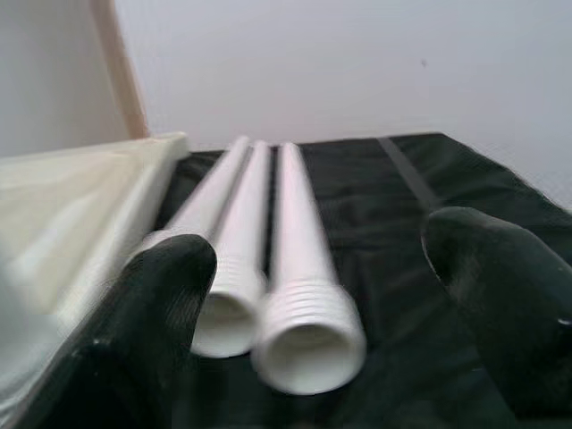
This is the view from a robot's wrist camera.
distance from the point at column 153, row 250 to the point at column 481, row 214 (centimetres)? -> 7.9
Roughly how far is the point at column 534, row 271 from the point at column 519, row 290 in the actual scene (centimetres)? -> 0.5
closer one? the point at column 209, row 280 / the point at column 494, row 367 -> point at column 494, row 367
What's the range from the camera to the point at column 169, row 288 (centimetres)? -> 7.3
